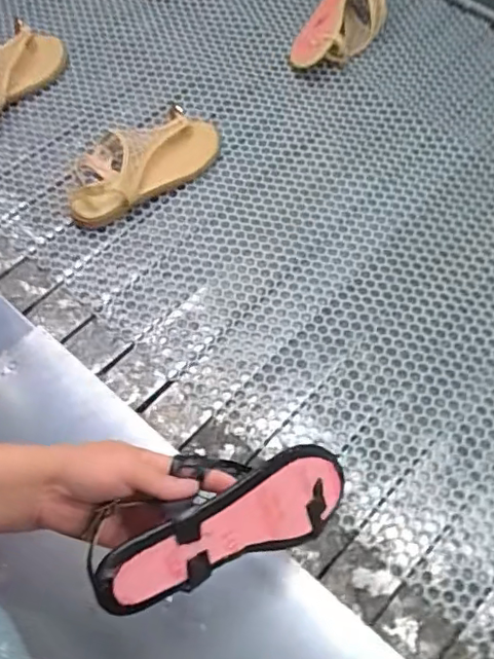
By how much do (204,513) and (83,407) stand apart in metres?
0.28

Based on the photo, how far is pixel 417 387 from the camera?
667 millimetres

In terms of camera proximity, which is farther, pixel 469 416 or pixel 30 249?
pixel 30 249

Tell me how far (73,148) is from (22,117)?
0.10 meters

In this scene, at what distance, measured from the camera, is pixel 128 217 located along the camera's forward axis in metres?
0.77

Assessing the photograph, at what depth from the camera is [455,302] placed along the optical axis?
28.51 inches

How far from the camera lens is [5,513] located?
390mm

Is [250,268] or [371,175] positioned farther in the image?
[371,175]

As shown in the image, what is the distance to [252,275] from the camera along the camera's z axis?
2.416 feet

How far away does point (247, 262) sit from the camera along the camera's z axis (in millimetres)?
744

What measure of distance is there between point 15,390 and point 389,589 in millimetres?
446

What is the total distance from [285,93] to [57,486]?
692 millimetres

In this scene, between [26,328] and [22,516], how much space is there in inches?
12.91

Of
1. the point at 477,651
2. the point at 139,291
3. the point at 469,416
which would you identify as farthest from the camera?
the point at 139,291

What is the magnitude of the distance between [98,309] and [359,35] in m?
0.59

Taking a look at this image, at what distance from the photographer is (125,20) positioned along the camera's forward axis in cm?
99.3

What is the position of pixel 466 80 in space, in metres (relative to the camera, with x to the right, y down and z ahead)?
(0.322, -0.361, 0.915)

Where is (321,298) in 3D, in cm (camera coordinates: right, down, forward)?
(9.0, -3.6, 71.9)

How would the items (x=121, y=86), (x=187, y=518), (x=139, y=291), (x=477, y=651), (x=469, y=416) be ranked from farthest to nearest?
1. (x=121, y=86)
2. (x=139, y=291)
3. (x=469, y=416)
4. (x=477, y=651)
5. (x=187, y=518)

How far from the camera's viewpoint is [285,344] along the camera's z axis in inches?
27.24

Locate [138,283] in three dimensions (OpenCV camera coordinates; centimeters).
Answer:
(-13.4, -5.5, 72.7)

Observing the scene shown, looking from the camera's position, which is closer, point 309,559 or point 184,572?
point 184,572

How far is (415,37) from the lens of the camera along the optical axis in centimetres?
96.5
